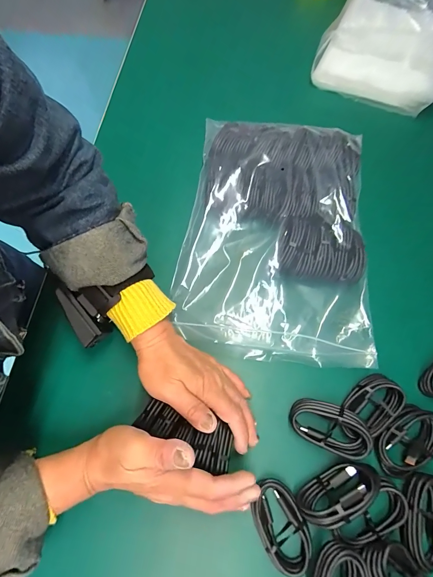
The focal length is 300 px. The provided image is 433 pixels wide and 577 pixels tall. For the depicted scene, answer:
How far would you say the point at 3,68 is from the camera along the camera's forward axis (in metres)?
0.177

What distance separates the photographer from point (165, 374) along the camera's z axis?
265 millimetres

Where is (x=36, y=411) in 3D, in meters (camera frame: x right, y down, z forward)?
(-0.201, 0.138, 0.337)

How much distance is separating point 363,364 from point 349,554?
0.163 m

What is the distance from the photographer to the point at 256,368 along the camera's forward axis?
0.346 m

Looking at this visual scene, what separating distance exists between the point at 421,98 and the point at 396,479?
21.57 inches

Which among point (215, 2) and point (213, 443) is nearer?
point (213, 443)

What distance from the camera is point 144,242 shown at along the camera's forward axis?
29.4 centimetres

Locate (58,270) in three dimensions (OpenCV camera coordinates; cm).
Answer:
(-14.3, -1.6, 27.2)

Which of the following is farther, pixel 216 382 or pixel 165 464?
pixel 216 382

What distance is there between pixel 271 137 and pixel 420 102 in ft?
0.891

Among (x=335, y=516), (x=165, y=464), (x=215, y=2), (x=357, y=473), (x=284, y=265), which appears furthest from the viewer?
(x=215, y=2)

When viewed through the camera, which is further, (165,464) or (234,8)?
(234,8)

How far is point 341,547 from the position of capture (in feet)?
0.850

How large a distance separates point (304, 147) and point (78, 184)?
1.010ft

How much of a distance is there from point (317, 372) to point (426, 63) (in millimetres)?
489

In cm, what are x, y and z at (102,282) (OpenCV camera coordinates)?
(-10.1, -0.5, 26.7)

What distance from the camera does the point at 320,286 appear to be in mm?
378

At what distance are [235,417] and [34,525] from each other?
0.171 m

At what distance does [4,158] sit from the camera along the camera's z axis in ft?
0.640

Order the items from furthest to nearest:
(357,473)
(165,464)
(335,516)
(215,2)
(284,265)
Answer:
1. (215,2)
2. (284,265)
3. (357,473)
4. (335,516)
5. (165,464)

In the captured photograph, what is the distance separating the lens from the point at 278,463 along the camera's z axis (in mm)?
312

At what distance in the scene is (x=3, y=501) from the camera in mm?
220
